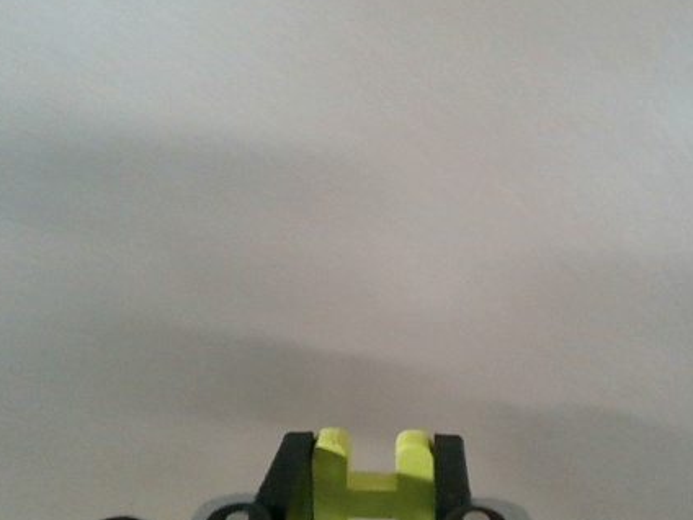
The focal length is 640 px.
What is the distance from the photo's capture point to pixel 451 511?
120mm

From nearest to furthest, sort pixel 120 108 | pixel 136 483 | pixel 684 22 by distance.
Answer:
pixel 684 22 < pixel 120 108 < pixel 136 483

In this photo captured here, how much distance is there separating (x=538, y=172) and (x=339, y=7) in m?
0.087

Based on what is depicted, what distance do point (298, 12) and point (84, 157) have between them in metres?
0.093

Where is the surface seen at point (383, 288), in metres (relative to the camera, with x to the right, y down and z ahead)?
(0.013, 0.010, 0.224)

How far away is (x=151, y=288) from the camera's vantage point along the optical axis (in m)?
0.239

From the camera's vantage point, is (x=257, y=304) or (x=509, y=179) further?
(x=257, y=304)

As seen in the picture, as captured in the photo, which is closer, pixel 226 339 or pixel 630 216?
pixel 630 216

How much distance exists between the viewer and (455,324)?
22.2cm

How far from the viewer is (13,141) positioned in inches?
9.43

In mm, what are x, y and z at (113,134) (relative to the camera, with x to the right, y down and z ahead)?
(-82, -44, 232)

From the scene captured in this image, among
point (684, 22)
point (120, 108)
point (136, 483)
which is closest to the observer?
point (684, 22)

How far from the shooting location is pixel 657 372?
212mm

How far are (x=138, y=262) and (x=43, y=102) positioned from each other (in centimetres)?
6.5

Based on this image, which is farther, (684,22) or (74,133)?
(74,133)

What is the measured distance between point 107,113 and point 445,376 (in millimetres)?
152

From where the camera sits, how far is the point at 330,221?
8.79 inches

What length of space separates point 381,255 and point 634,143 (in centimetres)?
9.4

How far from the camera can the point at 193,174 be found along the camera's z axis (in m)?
0.229

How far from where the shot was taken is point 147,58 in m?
0.226

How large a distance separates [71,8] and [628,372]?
0.760 feet

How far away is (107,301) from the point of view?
0.243 meters

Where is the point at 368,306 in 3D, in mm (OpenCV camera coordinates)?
(8, 16, 226)
